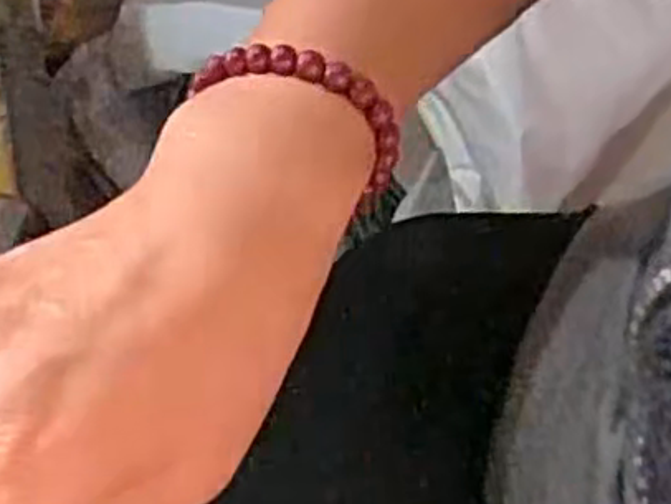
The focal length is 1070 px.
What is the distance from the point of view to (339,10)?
346 mm

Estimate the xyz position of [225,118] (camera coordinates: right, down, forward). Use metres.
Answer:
(-0.030, -0.037, 0.290)

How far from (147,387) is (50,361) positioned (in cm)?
2.4

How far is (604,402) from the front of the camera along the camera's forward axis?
0.414 metres

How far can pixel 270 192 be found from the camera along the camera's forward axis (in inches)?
10.77

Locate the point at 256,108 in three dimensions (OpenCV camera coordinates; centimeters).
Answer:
(-2.1, -3.9, 28.8)

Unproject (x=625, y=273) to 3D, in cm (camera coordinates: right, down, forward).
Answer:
(11.4, 0.8, 43.7)

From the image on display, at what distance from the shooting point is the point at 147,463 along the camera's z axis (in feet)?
0.838

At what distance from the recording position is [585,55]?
2.926ft

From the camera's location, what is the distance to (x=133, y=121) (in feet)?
2.956

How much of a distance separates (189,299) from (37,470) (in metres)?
0.052

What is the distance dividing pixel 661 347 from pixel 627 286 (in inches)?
4.24

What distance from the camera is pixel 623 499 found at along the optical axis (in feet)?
1.291

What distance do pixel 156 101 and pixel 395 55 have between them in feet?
1.819

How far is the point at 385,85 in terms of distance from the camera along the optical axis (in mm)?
366

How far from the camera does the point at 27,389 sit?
0.787ft
